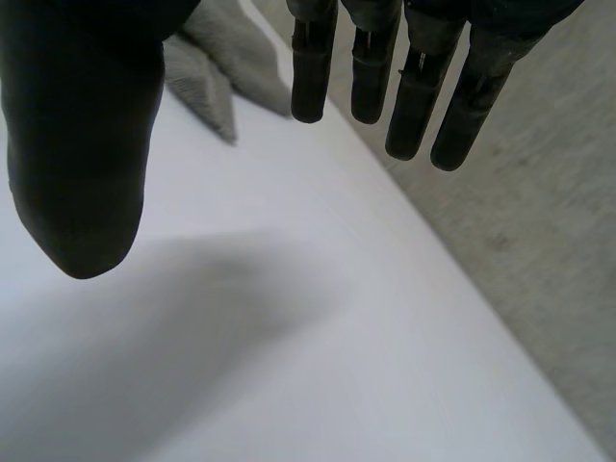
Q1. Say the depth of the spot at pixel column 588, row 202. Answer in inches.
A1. The depth is 19.9 in.

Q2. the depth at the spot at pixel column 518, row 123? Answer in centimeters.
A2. Somewhere near 54.7 cm.

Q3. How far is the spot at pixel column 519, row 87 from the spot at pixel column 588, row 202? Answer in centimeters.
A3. About 18.8 cm apart.

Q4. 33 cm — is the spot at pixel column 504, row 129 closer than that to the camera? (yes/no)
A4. no

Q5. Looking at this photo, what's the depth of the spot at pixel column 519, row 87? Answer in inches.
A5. I'd say 21.4 in.

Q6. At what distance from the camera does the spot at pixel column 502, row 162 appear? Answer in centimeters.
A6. Approximately 56.4 cm.

